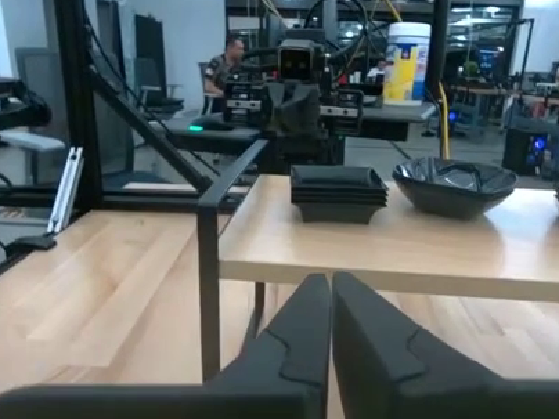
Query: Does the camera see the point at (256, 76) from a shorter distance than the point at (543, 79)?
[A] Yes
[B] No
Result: A
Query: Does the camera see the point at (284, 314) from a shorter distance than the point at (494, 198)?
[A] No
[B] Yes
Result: B
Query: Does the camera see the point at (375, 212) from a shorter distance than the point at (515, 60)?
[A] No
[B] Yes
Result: B
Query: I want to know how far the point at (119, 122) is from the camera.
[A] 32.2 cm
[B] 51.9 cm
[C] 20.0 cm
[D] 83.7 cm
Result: D
